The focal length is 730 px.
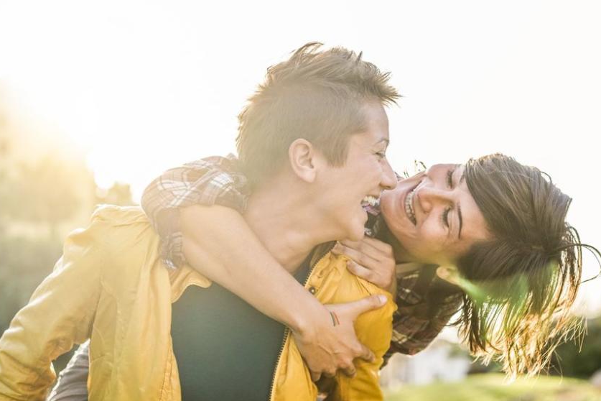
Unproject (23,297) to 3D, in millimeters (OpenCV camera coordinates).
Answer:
(-4102, 1429, 10783)

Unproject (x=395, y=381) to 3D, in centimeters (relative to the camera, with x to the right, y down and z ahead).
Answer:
(180, 342, 1376)

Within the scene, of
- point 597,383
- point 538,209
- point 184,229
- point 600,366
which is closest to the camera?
point 184,229

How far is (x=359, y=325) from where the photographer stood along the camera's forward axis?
2.03 meters

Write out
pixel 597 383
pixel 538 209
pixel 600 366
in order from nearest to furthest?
pixel 538 209 → pixel 597 383 → pixel 600 366

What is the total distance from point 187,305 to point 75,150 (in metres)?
19.9

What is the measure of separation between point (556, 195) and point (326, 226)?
83 cm

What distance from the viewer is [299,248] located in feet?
6.64

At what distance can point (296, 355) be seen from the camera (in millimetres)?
1951

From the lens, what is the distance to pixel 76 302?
190 cm

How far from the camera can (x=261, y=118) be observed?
207 centimetres

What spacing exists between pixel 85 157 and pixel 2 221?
3.59 metres

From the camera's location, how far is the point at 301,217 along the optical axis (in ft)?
6.52

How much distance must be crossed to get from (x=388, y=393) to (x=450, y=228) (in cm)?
919

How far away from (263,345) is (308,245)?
30cm

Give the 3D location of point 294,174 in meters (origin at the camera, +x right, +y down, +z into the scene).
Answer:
(-0.02, -0.07, 2.01)

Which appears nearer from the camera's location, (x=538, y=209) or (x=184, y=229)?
(x=184, y=229)

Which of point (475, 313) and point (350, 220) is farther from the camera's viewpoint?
point (475, 313)

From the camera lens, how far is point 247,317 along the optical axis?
1.98 meters

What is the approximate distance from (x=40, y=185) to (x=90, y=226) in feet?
58.3

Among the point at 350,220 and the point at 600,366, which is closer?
the point at 350,220

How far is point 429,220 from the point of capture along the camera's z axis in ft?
7.11

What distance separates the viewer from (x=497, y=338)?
7.79 feet
